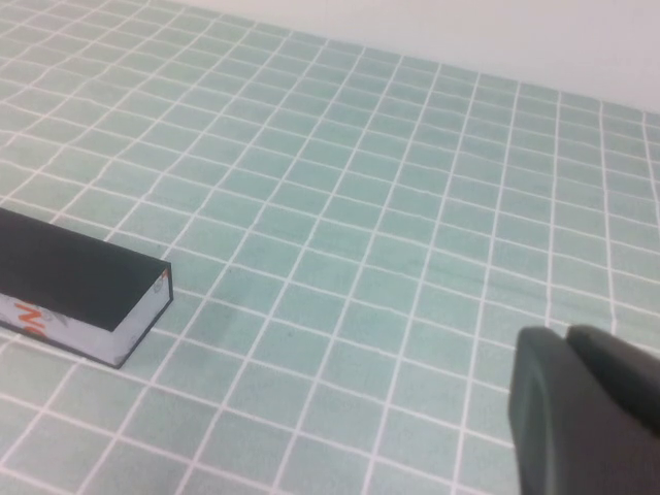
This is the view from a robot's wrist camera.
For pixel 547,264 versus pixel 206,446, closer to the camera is pixel 206,446.
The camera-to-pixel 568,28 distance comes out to seventy centimetres.
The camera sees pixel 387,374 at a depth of forty-one centimetres.
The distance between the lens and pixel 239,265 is forty-seven centimetres.
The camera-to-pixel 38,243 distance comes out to forty-two centimetres.
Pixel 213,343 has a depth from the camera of forty-one centimetres.
